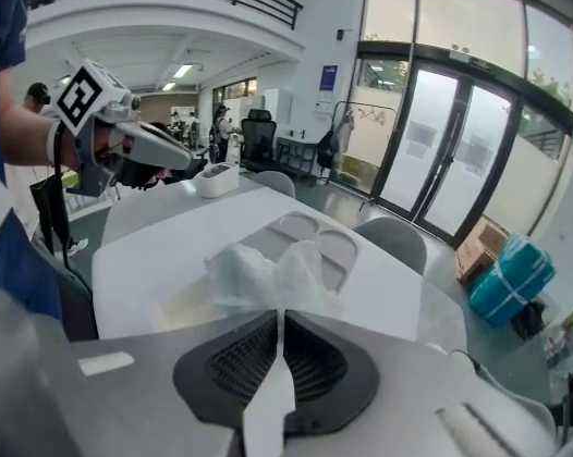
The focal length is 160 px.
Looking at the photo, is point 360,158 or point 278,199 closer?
point 278,199

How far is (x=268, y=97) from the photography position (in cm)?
279.0

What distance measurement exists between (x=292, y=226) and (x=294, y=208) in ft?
0.858

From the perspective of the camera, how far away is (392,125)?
1.988 m

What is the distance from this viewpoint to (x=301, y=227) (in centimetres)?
36.5

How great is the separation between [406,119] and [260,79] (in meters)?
3.348

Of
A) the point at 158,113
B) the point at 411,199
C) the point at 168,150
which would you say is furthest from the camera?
the point at 158,113

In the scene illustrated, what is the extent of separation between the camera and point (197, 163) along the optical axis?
1690mm

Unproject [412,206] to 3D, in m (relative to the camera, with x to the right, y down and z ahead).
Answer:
(1.984, -0.356, 2.219)

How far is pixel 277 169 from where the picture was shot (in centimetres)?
208.3

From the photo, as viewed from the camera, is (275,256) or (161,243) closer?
(275,256)

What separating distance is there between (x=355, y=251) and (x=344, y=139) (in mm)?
2589

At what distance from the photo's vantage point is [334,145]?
2.376m

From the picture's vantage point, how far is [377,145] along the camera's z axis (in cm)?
228.1

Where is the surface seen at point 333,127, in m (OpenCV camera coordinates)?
(0.790, -1.672, 2.426)

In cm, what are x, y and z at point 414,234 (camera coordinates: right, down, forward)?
(48.3, 2.1, 53.0)

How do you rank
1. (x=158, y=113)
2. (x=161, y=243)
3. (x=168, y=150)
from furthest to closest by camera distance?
(x=158, y=113), (x=161, y=243), (x=168, y=150)

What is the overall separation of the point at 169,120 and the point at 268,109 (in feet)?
15.166

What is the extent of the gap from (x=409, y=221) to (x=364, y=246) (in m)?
2.518

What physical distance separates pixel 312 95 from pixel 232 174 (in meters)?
2.907

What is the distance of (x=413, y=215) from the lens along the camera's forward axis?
7.348 feet

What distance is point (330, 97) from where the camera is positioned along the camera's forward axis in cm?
224.6

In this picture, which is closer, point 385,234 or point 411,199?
point 385,234
